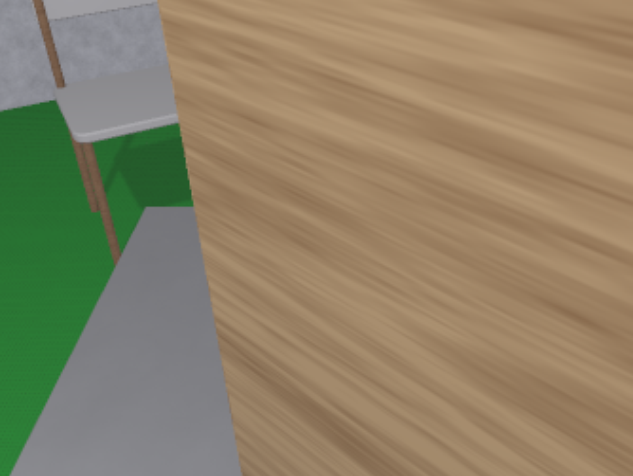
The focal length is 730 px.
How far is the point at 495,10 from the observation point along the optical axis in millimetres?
250

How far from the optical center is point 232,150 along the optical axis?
41.0 centimetres

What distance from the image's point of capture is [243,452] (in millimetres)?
595

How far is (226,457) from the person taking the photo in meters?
0.71

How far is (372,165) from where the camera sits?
12.95 inches

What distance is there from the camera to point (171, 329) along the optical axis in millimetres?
881

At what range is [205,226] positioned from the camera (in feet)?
1.55

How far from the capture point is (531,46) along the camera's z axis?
0.806ft

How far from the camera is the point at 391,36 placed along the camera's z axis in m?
0.29
